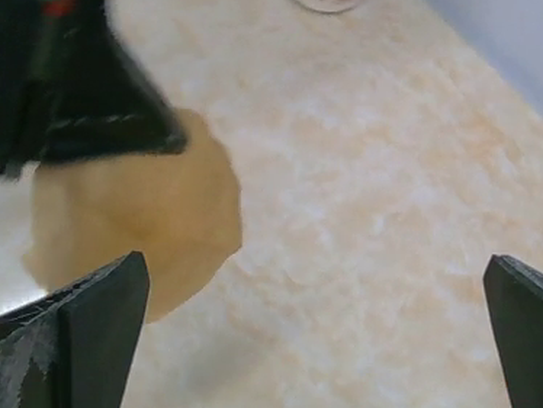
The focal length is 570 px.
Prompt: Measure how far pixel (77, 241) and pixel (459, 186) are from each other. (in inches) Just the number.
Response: 16.9

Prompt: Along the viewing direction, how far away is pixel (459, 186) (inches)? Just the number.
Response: 23.3

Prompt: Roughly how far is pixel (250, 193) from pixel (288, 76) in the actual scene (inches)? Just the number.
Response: 6.5

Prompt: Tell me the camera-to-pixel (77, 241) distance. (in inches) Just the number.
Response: 11.0

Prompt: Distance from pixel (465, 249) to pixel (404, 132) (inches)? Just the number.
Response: 5.8

